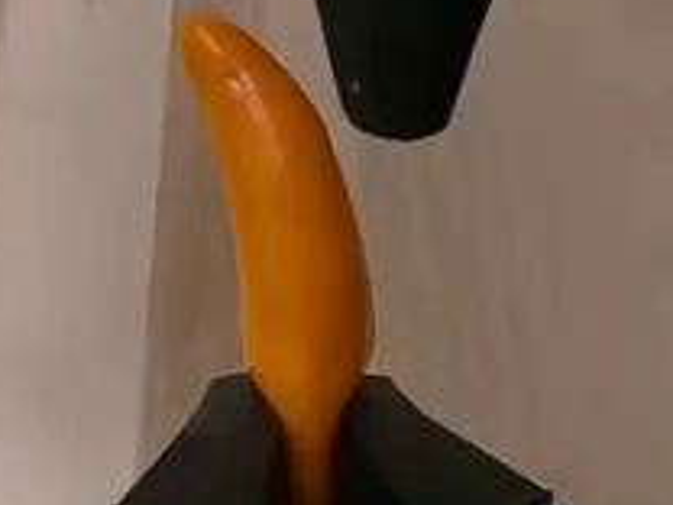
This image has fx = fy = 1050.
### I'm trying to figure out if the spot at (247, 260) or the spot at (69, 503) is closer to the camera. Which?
the spot at (247, 260)

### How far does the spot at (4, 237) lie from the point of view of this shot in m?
around 0.236 meters

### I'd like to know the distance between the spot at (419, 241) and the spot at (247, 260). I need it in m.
around 0.155 meters

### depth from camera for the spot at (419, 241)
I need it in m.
around 0.251 meters

